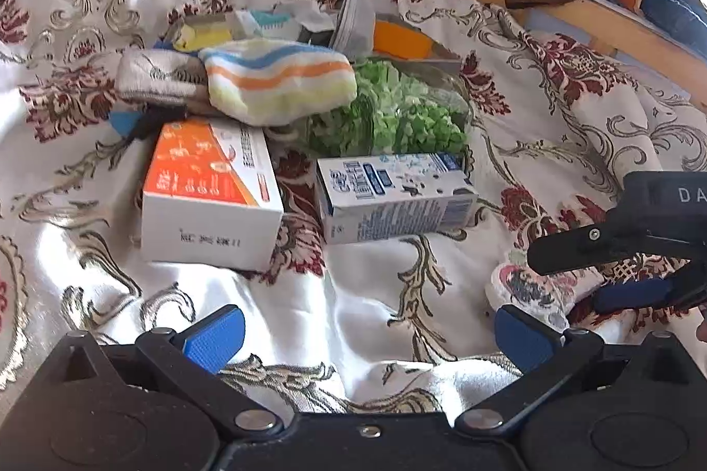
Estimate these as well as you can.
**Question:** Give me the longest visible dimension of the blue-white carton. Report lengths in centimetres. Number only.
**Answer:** 11.5

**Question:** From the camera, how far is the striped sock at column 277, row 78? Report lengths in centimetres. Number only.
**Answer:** 28.1

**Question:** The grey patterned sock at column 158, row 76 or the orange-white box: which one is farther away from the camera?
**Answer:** grey patterned sock

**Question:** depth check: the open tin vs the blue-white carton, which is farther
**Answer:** open tin

